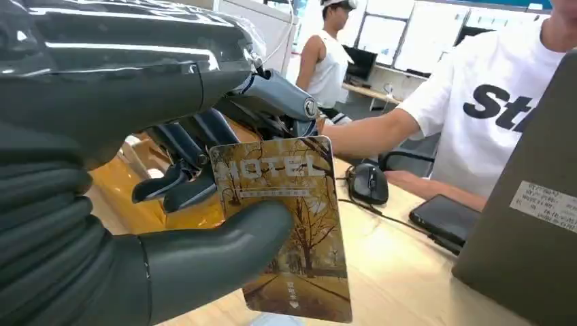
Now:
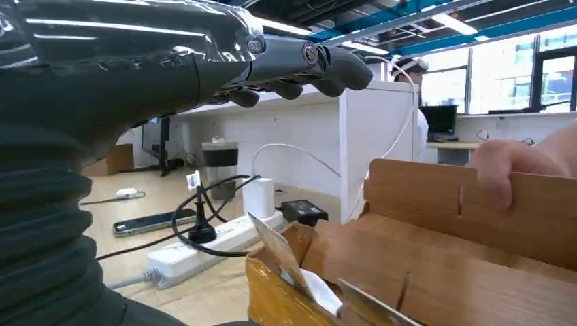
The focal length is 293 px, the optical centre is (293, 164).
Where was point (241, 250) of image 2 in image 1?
hidden
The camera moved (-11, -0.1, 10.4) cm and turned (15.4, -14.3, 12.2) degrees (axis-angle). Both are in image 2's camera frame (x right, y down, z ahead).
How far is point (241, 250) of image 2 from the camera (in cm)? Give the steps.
Match in image 1: hidden, so can't triangulate
Depth by eye ~ 41.7 cm
